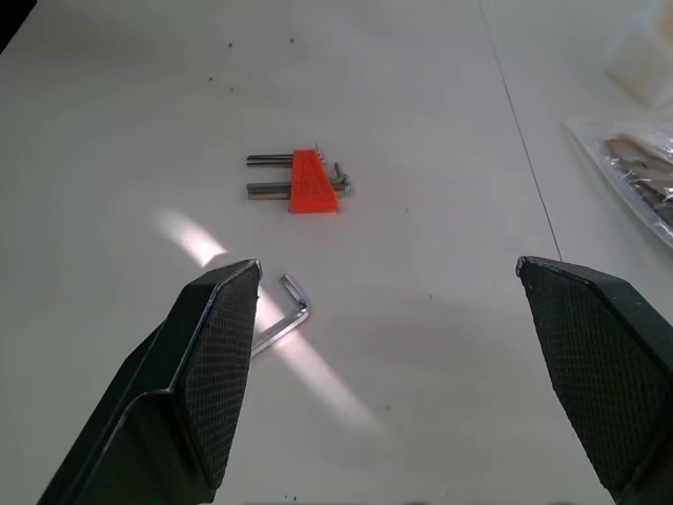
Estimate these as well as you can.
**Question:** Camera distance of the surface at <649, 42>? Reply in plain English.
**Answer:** I'd estimate 38.9 centimeters.

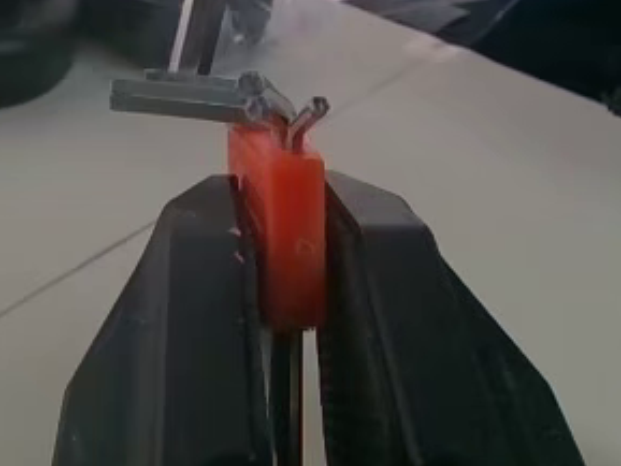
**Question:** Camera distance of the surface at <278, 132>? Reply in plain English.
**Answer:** I'd estimate 9.1 centimeters.

